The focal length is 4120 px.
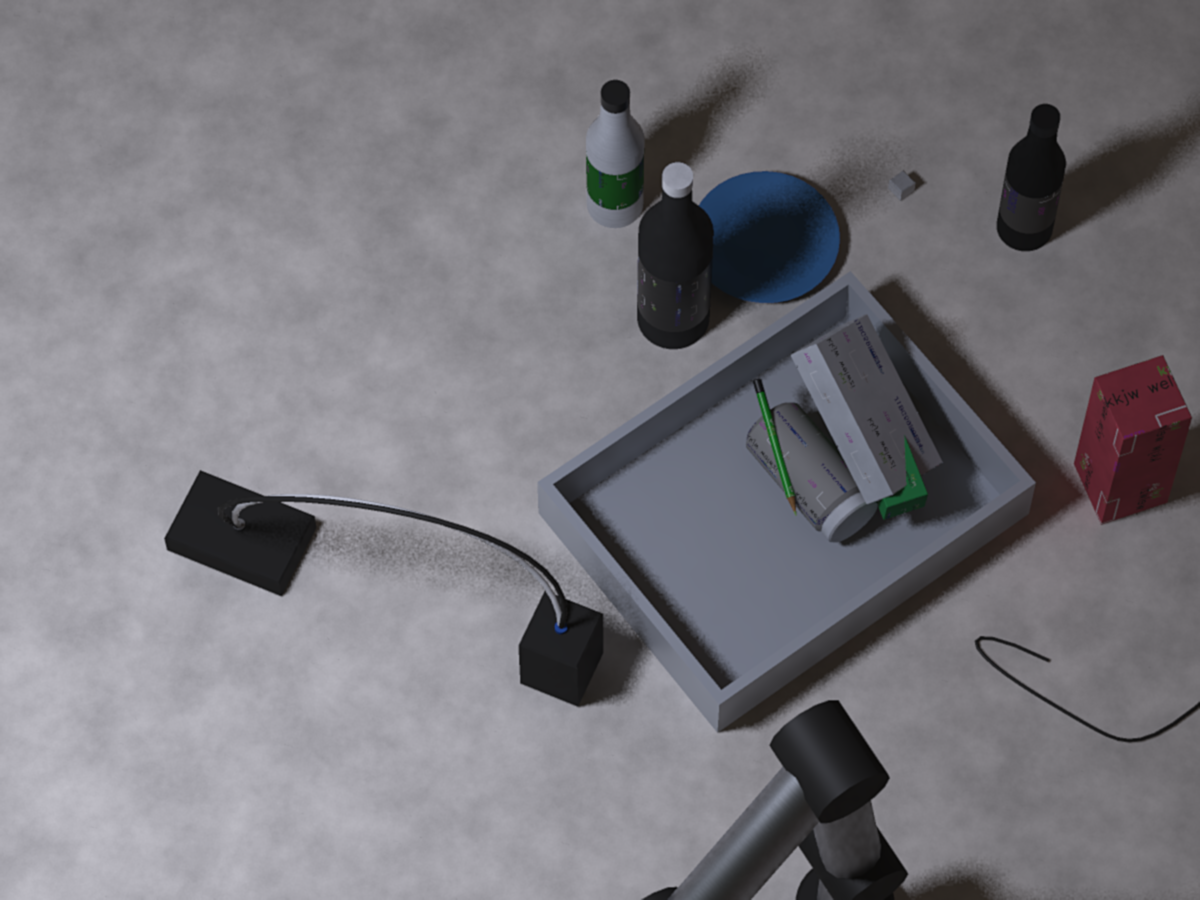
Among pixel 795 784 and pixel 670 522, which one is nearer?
pixel 795 784

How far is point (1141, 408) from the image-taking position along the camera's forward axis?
13.216 ft

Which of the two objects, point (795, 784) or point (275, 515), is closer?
point (795, 784)

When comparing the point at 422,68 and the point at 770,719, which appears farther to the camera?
the point at 422,68

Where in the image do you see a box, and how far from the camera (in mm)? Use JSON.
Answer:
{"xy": [865, 407], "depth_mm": 4112}

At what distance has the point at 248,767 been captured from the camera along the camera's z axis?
13.397 feet

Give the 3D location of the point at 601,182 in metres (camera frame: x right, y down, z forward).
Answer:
(0.002, -0.277, 4.261)

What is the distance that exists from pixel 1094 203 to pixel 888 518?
433 mm

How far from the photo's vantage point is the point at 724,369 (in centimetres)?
419.2

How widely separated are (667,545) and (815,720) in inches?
25.60

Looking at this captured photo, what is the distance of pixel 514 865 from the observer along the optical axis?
403.9cm

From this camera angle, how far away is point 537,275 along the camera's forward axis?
4320 mm

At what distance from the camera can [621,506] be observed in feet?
13.785

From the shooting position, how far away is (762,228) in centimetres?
433.9

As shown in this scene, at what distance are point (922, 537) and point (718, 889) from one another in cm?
69.0

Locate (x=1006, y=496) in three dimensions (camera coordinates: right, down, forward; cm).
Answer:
(40.7, 4.7, 412.7)

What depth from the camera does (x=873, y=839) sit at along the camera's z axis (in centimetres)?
376.9

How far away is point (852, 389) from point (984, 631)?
0.280m
